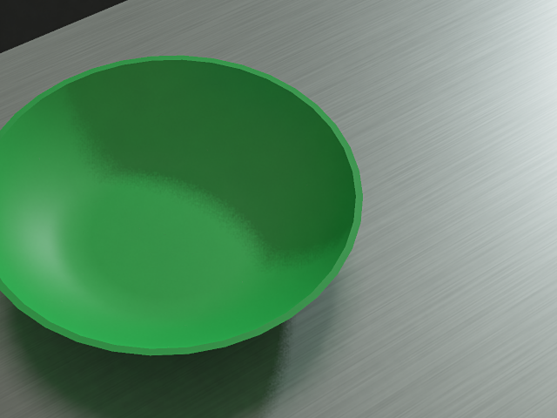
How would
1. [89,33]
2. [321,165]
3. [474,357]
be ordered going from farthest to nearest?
[89,33], [321,165], [474,357]

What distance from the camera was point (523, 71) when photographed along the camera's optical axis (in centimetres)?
59.4

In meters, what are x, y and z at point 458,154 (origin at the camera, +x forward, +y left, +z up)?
(0.557, -0.085, 0.026)

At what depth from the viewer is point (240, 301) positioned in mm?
493

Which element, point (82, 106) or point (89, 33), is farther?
point (89, 33)

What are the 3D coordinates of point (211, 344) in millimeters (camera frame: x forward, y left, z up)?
(447, 26, -51)

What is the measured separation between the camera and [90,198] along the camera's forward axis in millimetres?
529

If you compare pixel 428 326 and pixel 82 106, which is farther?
pixel 82 106

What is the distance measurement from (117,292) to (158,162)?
0.074 metres

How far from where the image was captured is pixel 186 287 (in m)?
0.499

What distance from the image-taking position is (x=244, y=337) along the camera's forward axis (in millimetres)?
449

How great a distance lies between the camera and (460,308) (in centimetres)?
50.1

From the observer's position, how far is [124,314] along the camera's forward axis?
1.600ft

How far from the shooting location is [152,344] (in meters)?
0.463

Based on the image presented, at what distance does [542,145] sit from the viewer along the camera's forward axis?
0.562 m

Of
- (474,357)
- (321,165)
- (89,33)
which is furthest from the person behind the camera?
(89,33)

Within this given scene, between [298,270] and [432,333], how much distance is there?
2.42 inches

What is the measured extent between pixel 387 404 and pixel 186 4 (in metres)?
0.255

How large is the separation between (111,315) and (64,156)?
87 mm

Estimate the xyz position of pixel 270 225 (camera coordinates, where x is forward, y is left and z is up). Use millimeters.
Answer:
(522, 4, -7)

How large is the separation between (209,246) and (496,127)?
15.6cm

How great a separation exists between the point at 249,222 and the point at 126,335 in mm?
83
